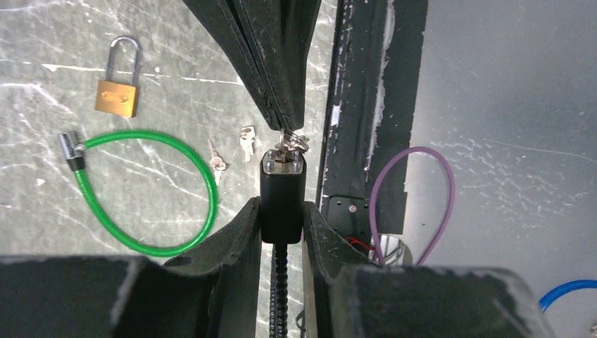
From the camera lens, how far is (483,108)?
0.436 metres

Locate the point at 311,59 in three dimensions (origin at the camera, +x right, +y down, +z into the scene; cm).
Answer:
(2.0, -16.2, 44.1)

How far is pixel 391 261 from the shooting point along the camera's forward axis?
1.513 ft

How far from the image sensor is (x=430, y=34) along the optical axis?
0.427 meters

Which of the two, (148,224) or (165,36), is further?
(148,224)

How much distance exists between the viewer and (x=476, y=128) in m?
0.439

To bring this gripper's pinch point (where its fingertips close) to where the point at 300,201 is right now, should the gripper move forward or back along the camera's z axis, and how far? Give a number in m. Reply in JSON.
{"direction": "back", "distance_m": 0.027}

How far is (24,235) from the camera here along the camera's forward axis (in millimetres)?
484

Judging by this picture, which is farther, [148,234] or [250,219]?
[148,234]

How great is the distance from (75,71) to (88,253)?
285 millimetres

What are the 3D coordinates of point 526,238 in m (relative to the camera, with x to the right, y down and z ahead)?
(0.346, 0.102, 0.454)

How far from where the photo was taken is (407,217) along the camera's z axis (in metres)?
0.455

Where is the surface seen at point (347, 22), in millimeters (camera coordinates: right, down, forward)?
(71, -212, 432)

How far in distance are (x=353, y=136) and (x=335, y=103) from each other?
0.177ft

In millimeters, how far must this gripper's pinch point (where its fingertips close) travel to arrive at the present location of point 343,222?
321

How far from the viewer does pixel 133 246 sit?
471 millimetres

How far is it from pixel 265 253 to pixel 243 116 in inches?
8.37

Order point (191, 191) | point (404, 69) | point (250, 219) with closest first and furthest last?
point (250, 219) < point (404, 69) < point (191, 191)

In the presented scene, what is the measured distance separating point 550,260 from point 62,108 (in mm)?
780

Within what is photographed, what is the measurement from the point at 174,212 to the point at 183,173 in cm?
6.3

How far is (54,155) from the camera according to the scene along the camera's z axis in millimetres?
469

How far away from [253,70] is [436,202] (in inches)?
16.66

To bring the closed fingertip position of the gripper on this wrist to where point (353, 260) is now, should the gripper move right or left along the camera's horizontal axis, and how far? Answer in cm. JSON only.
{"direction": "right", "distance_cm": 2.0}

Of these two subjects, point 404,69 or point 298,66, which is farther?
point 404,69

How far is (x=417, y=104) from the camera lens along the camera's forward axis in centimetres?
43.8

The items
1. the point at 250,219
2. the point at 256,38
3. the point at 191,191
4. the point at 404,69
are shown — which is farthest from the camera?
the point at 191,191

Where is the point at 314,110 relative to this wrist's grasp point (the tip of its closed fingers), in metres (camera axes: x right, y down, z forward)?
(0.030, -0.106, 0.299)
